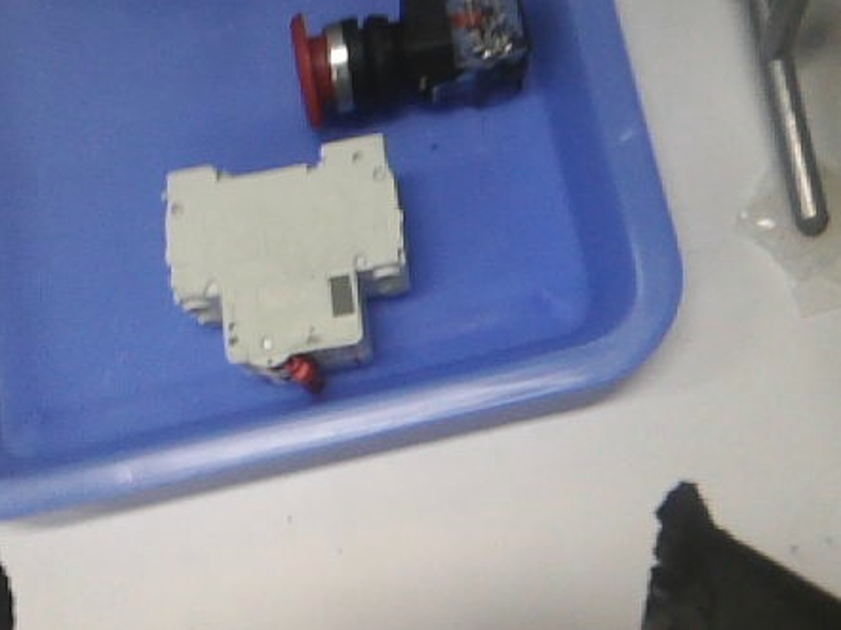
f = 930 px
[INFO] the white terminal block width (m): 0.07
[INFO] the blue plastic tray depth estimate (m): 0.36
[INFO] the white terminal block depth from viewpoint (m): 0.30
